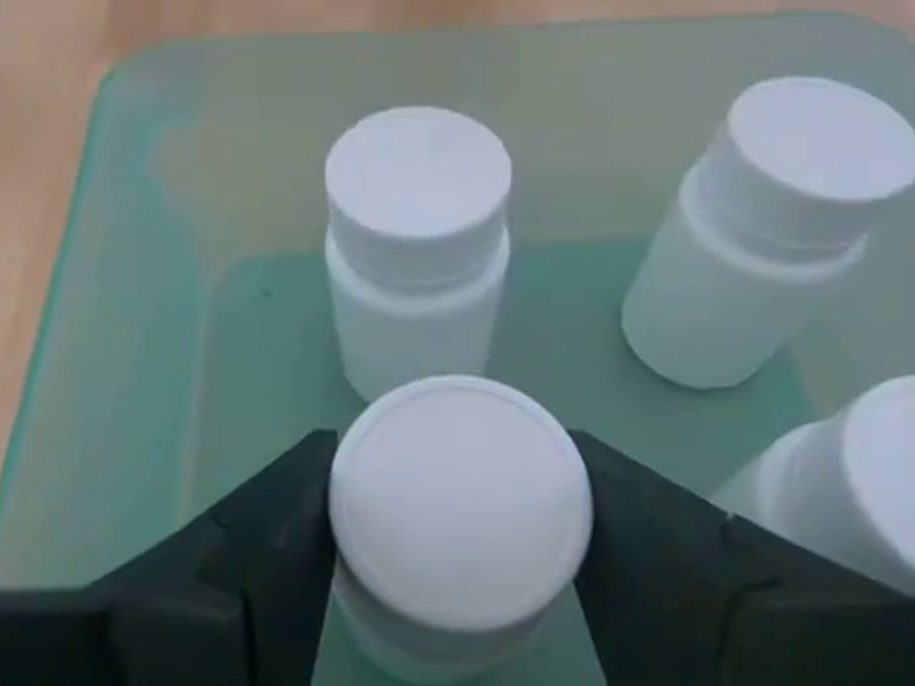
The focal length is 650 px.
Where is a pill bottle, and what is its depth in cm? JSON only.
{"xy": [459, 505], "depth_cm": 8.8}
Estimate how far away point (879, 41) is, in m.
0.249
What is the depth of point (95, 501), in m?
0.163
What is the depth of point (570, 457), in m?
0.091
